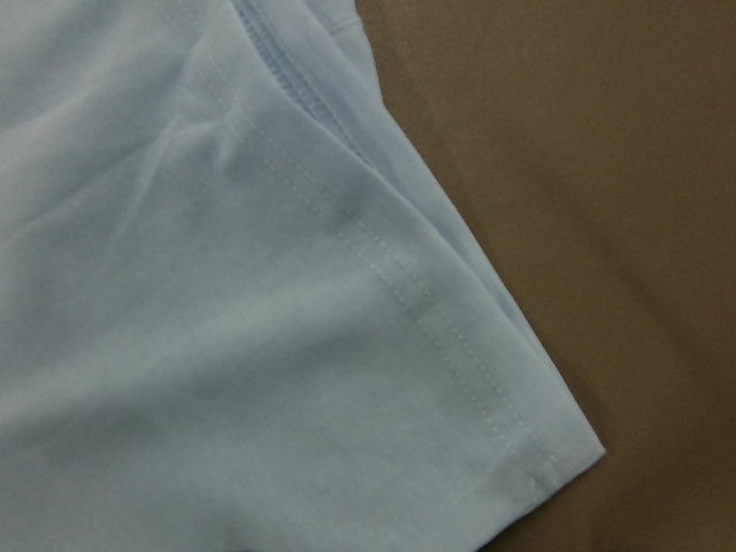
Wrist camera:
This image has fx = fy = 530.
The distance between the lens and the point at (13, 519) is 145 millimetres.
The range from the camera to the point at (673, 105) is 146 millimetres.
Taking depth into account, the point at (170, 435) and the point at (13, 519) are 49 millimetres apart.
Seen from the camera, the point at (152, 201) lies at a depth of 152 millimetres.
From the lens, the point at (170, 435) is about 146 millimetres away.
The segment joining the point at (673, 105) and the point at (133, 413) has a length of 171 millimetres.
